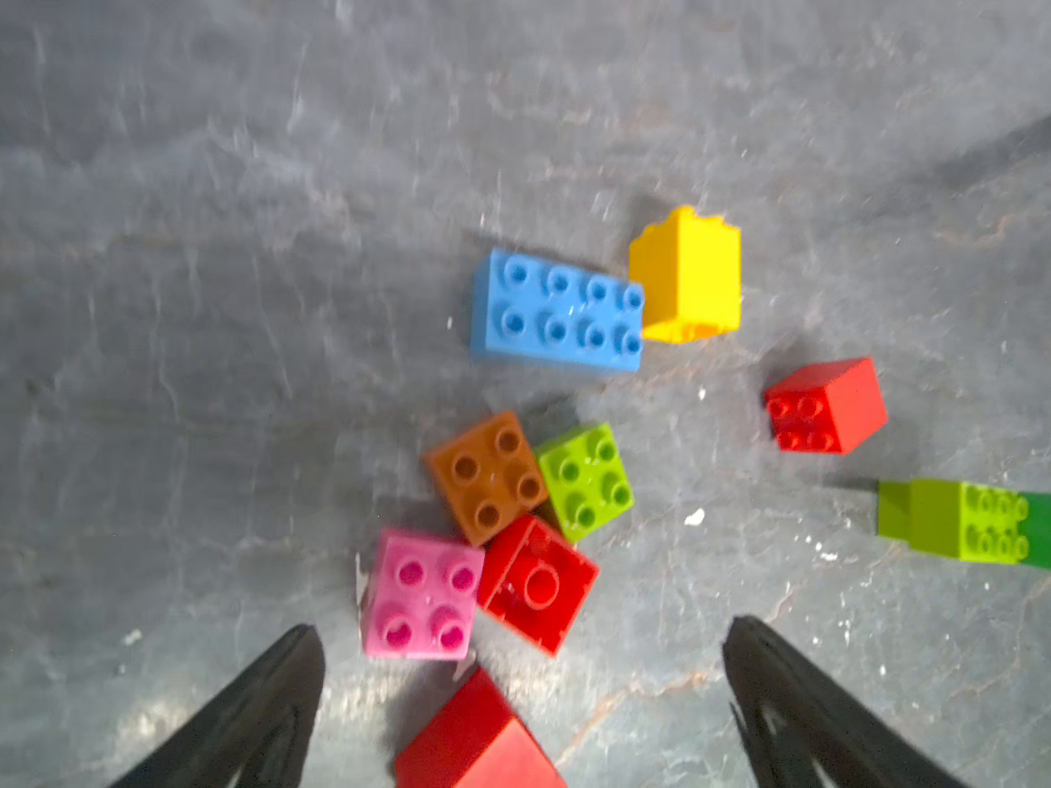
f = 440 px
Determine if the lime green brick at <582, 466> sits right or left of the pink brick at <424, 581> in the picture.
right
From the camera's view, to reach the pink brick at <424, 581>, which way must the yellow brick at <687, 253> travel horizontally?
left
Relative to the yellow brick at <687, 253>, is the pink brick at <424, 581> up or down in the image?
down
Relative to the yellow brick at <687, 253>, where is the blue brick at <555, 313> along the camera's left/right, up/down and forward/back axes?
5.1 cm to the left; 2.4 cm down; 1.1 cm back
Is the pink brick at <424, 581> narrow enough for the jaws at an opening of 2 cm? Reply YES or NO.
NO
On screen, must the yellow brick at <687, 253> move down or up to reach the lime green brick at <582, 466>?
down
